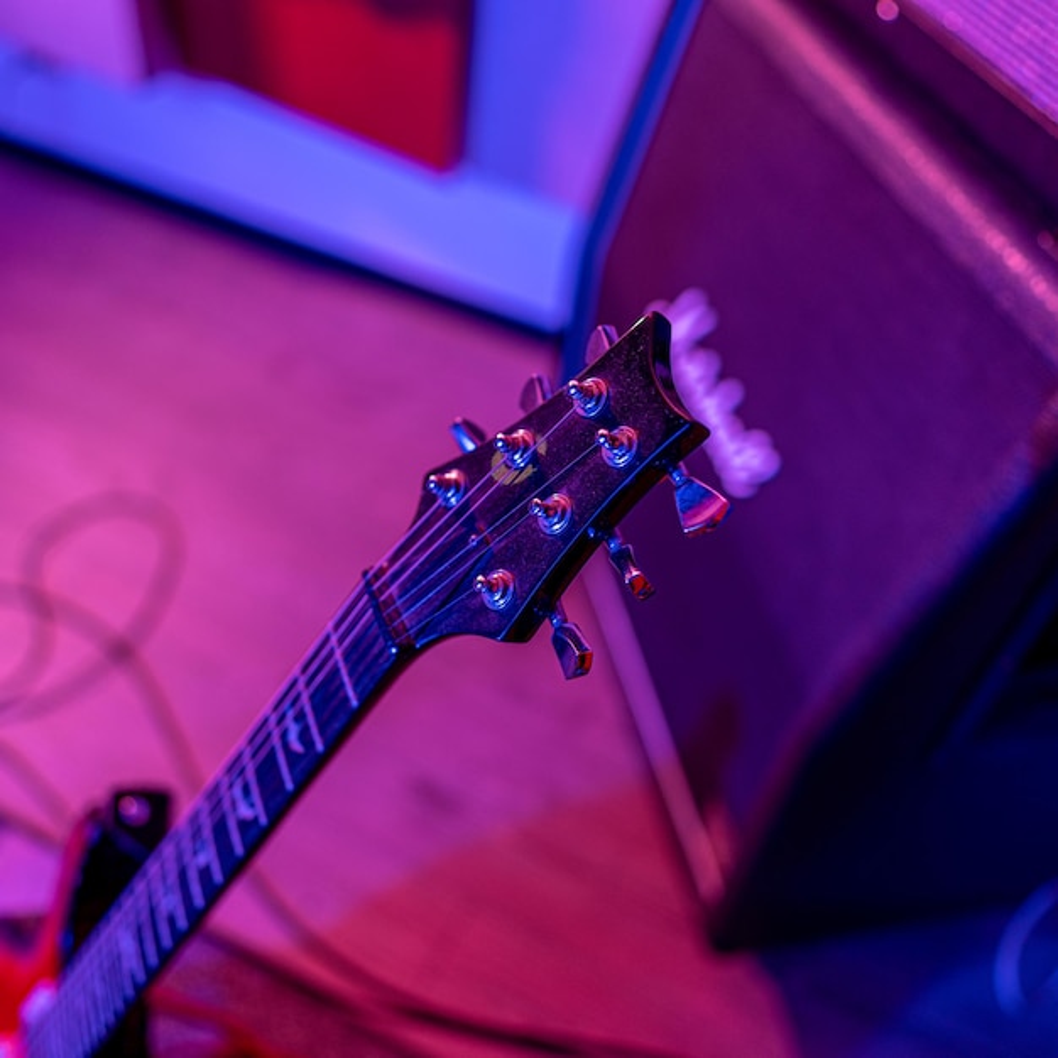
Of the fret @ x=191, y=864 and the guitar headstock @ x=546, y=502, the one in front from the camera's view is the guitar headstock.
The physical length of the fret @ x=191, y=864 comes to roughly 4.9 cm.
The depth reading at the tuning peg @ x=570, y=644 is 60.9 cm.
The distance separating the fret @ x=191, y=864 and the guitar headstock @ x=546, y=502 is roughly 31.7 cm.
